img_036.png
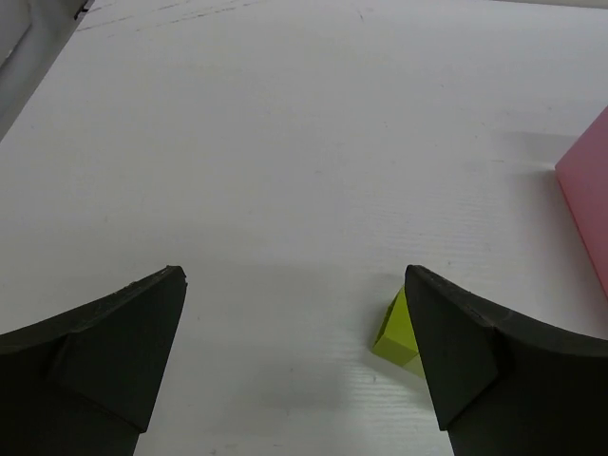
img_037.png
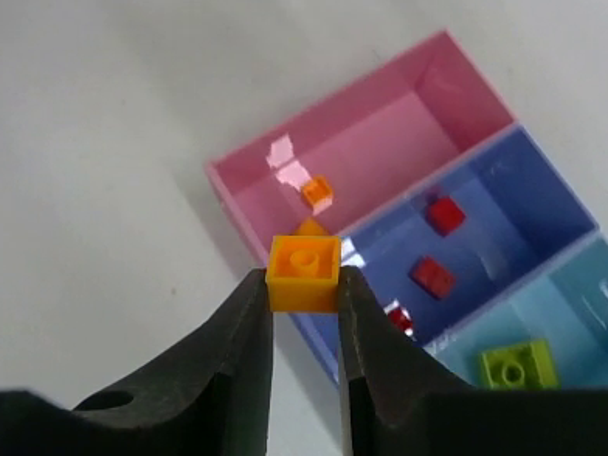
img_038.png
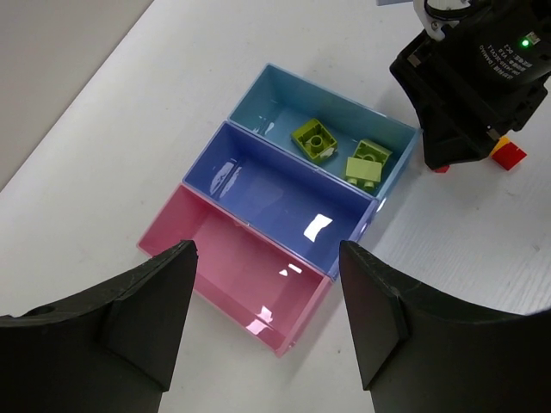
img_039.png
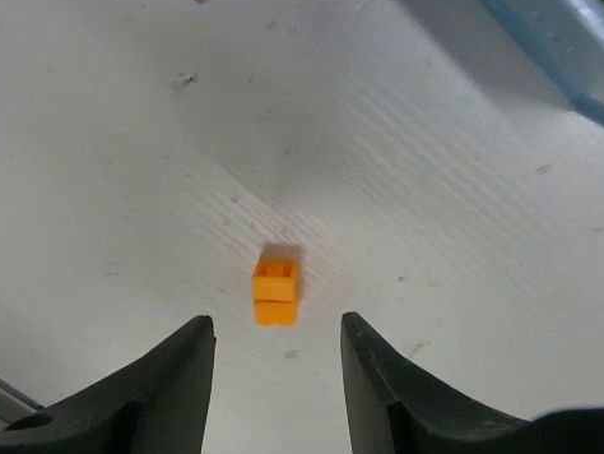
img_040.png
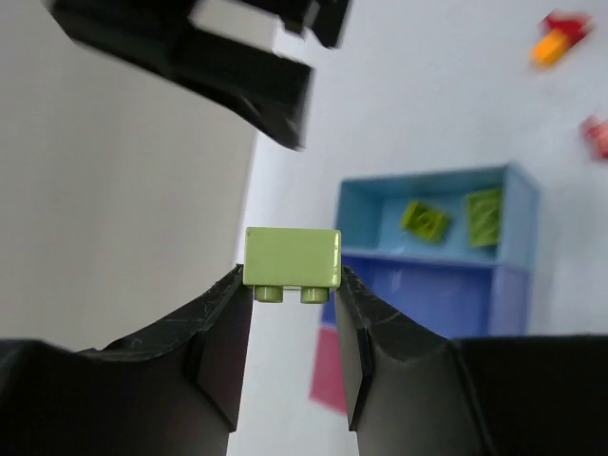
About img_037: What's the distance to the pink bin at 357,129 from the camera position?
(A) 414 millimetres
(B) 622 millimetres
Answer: (A) 414 millimetres
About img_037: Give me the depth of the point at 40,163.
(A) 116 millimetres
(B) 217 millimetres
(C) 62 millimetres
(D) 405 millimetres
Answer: (D) 405 millimetres
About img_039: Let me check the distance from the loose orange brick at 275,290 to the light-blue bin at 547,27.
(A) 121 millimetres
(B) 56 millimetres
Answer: (A) 121 millimetres
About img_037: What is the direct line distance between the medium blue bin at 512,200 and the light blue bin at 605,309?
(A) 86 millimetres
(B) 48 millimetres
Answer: (A) 86 millimetres
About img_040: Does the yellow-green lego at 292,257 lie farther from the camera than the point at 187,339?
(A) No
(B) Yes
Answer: (B) Yes
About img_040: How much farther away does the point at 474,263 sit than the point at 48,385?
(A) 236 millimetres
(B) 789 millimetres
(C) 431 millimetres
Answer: (A) 236 millimetres
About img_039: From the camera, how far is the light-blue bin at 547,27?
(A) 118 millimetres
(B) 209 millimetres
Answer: (A) 118 millimetres
